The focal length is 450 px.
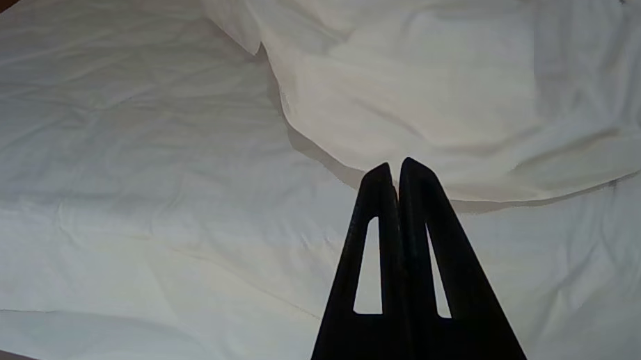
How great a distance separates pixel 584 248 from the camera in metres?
0.402

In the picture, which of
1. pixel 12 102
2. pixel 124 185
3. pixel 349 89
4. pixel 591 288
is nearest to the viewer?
pixel 349 89

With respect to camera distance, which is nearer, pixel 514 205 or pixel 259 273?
pixel 514 205

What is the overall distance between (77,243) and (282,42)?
1.067 feet

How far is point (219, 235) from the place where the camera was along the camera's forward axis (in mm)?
464

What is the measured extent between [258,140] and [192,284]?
177 mm

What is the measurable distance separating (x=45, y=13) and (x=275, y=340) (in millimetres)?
675

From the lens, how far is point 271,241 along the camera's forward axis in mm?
456

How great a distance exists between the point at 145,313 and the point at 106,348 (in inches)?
3.61

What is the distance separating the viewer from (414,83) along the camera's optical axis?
1.182 ft

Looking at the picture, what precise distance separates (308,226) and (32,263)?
1.143 feet

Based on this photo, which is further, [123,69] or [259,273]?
[123,69]

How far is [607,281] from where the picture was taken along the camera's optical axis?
0.405 m

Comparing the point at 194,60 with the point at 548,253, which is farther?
the point at 194,60

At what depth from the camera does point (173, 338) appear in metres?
0.586

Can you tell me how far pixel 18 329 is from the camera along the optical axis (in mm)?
639

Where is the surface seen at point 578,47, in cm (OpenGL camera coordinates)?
(21.8, 11.2, -36.8)

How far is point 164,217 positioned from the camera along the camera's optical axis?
1.550 feet

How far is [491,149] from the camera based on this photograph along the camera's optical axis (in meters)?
0.373

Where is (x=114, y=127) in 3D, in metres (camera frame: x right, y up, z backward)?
(-0.237, 0.060, -0.550)

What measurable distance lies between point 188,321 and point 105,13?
0.538 m

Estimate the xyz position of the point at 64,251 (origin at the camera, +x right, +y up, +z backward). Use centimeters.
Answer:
(-28.5, -8.1, -52.9)

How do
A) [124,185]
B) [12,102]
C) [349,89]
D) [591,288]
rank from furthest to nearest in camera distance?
[12,102] → [124,185] → [591,288] → [349,89]
